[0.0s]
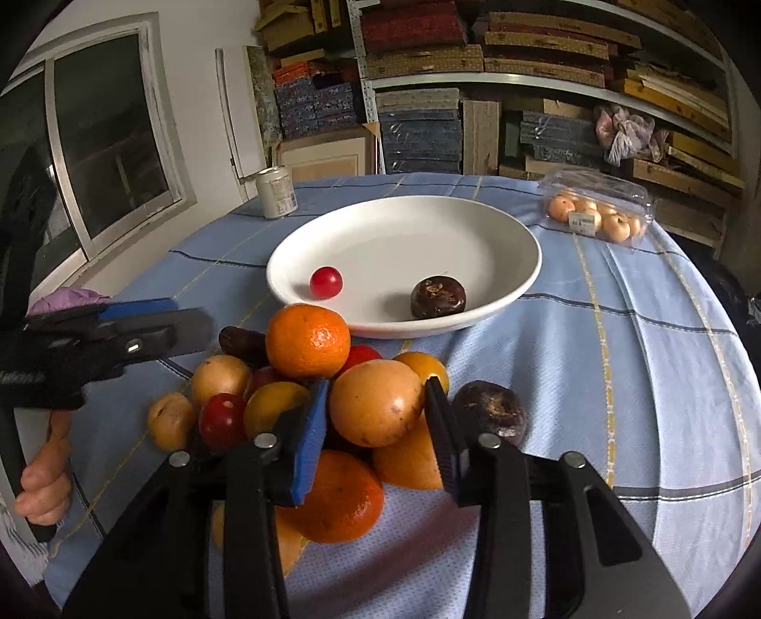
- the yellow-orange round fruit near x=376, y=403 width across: 36 mm
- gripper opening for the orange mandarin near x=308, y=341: 45 mm
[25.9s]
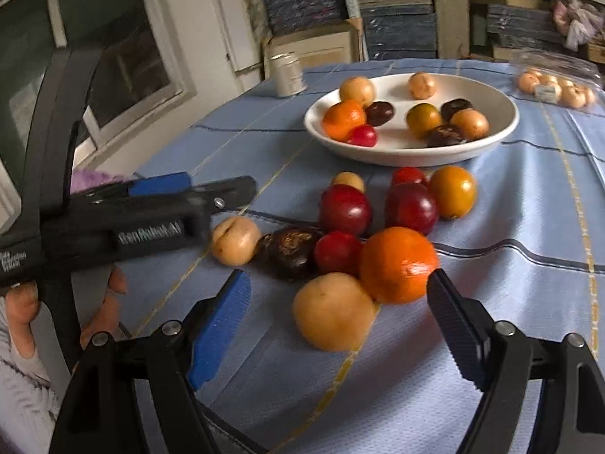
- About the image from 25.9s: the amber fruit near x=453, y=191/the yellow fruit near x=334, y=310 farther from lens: the amber fruit
